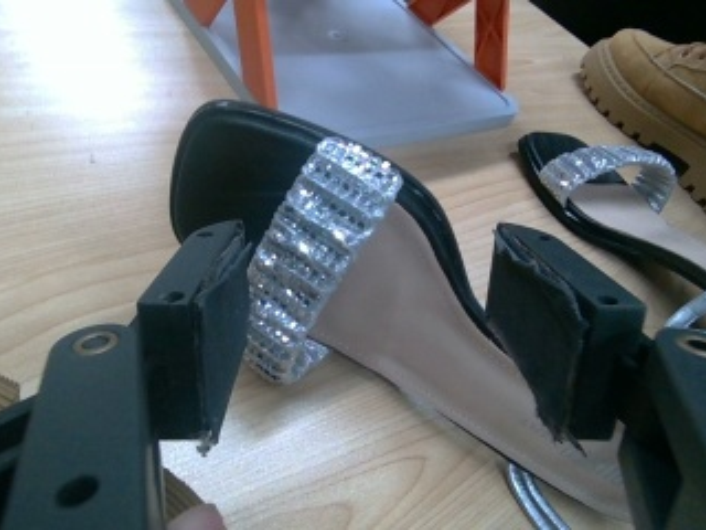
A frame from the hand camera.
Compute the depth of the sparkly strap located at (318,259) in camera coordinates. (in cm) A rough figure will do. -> From the lens, the sparkly strap located at (318,259) is about 16 cm away.
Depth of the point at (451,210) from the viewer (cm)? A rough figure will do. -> The point at (451,210) is at a depth of 32 cm.
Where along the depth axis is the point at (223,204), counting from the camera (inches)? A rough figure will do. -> The estimated depth of the point at (223,204) from the camera is 7 in.
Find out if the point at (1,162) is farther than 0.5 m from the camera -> no
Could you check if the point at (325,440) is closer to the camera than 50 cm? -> yes
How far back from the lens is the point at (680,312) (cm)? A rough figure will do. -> The depth of the point at (680,312) is 29 cm.
